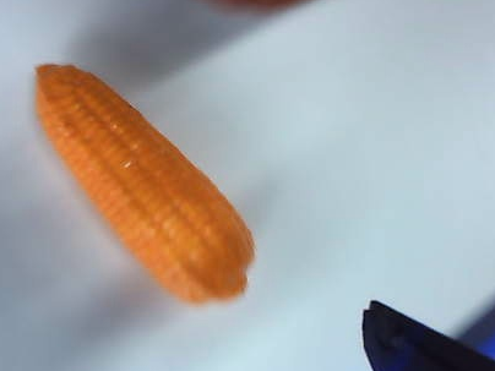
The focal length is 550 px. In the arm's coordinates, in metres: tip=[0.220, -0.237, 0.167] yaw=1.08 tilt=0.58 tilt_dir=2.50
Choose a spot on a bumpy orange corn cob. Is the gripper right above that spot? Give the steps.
Bumpy orange corn cob: pixel (162, 206)
Going straight down, the gripper lands at: (151, 326)
Gap right in the image ~ 0.001 m
Gap up in the image ~ 0.046 m
Image right, in the arm's axes = (cos(yaw), sin(yaw)) = (cos(1.08), sin(1.08)) = (0.471, 0.882)
Image up, in the arm's axes = (-sin(yaw), cos(yaw)) = (-0.882, 0.471)
Move = gap right * image right + gap up * image up = 0.001 * (0.471, 0.882) + 0.046 * (-0.882, 0.471) = (-0.040, 0.023) m
New position = tip + move = (0.220, -0.237) + (-0.040, 0.023) = (0.180, -0.214) m
Distance to move = sqrt((-0.040)**2 + 0.023**2) = 0.046 m
Lined up (within 0.02 m)? 0.046 >= 0.02, so no
